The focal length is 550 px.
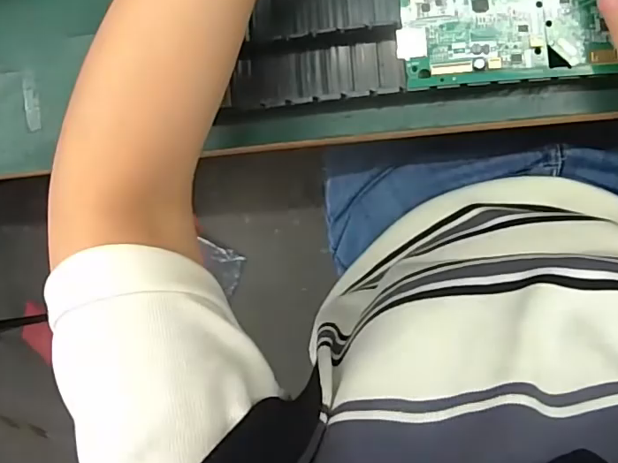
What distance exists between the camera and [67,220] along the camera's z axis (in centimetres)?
22.9

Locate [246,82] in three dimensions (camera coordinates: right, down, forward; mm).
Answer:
(-39, -89, 323)

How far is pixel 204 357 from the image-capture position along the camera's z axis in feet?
0.703

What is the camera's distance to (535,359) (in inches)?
9.36

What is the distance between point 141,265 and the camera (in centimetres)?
21.4

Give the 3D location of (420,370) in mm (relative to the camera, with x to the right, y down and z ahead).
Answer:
(50, 67, 250)

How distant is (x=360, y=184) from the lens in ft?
1.562

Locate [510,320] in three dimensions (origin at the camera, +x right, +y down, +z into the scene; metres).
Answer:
(0.098, 0.046, 0.257)

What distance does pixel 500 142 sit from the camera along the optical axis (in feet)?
1.338

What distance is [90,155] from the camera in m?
0.223

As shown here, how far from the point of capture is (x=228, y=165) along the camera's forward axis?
112.5 centimetres

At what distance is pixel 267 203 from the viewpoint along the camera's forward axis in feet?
3.672
